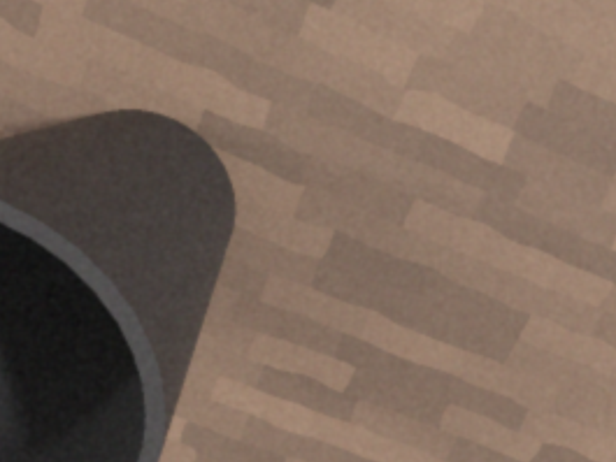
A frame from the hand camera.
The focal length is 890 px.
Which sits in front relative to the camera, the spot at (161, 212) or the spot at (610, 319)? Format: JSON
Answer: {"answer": "spot at (161, 212)"}
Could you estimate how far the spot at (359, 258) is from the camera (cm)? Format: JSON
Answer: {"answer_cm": 23.7}
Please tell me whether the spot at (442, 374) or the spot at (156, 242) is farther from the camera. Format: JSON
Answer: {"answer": "spot at (442, 374)"}
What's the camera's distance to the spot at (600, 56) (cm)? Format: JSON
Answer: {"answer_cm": 21.1}
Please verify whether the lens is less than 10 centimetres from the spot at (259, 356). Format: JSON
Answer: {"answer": false}
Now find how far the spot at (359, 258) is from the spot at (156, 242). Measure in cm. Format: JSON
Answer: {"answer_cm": 8.6}
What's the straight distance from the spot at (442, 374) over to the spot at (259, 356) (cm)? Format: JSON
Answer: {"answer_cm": 5.1}
